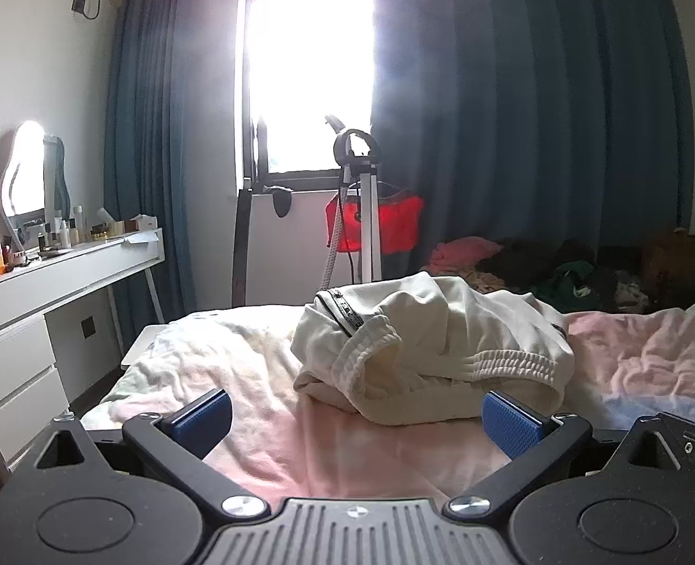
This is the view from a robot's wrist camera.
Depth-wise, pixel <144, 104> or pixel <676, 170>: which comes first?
Pixel <676, 170>.
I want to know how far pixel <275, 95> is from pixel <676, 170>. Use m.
2.01 m.
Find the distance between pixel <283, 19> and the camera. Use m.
1.65 m.
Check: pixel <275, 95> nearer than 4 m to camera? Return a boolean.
True
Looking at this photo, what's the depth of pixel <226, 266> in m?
1.92 m.
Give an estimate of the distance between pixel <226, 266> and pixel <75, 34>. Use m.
1.59 m.
